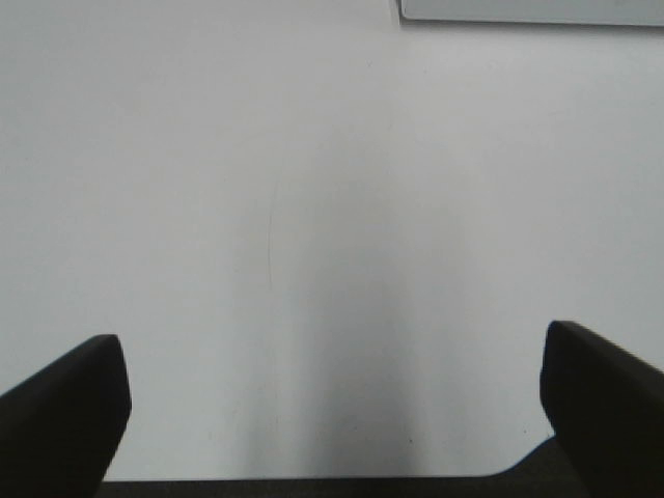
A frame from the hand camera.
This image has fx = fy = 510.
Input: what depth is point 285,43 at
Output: The camera is 0.429 meters from point 285,43.
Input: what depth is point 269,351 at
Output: The camera is 0.326 meters from point 269,351.
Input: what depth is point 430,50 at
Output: The camera is 0.431 meters from point 430,50.
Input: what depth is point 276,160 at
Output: The camera is 0.384 meters from point 276,160.
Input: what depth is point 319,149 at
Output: The camera is 0.389 meters from point 319,149.
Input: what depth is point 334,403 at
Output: The camera is 0.314 meters from point 334,403.
